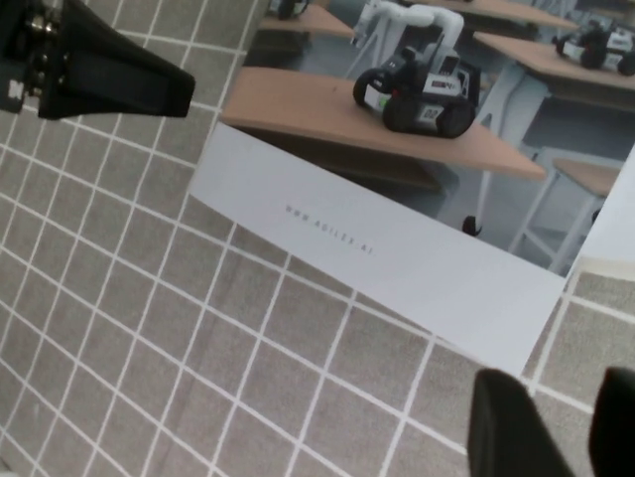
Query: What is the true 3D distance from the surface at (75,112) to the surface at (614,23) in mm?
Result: 249
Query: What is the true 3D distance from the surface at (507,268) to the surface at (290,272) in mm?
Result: 128
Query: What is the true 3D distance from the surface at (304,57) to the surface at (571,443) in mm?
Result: 232
